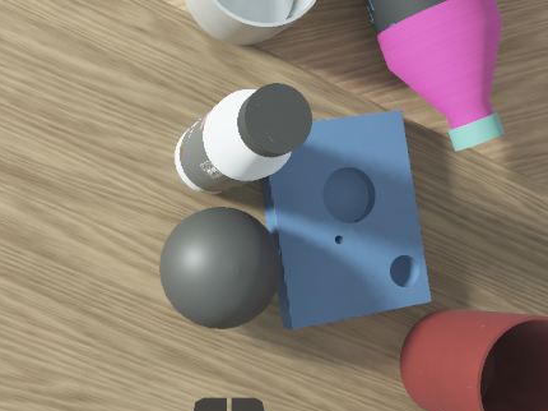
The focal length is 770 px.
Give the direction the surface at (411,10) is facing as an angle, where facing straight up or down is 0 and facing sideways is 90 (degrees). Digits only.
50
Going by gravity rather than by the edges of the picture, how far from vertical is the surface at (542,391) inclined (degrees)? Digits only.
1
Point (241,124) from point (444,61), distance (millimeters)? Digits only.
163
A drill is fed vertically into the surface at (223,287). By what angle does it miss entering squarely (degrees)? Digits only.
21
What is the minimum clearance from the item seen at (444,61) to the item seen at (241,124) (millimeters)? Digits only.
95
